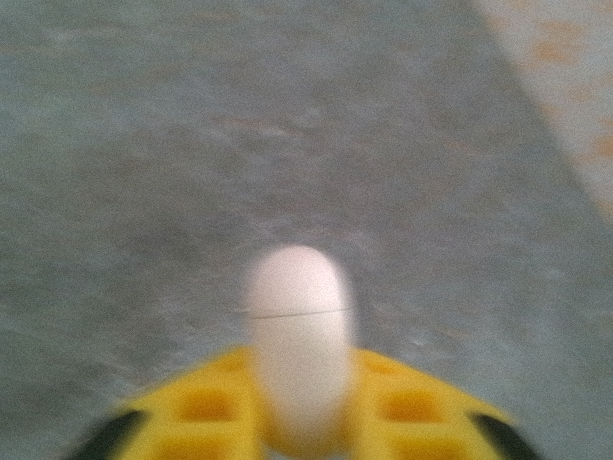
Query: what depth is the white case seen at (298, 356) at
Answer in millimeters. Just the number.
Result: 67
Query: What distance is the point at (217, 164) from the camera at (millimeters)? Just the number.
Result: 199
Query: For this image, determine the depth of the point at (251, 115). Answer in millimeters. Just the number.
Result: 222
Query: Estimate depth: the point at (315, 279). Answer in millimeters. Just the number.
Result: 71
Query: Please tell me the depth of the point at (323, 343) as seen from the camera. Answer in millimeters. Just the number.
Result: 68
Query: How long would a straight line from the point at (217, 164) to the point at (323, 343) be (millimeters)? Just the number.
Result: 150
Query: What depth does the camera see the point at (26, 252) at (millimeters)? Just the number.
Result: 143
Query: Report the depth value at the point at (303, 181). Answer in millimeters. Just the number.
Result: 223
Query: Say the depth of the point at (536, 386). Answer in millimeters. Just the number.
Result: 261
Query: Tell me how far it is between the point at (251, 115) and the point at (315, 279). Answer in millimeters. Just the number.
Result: 172
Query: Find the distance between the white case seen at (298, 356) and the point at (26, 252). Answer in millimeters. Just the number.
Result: 131
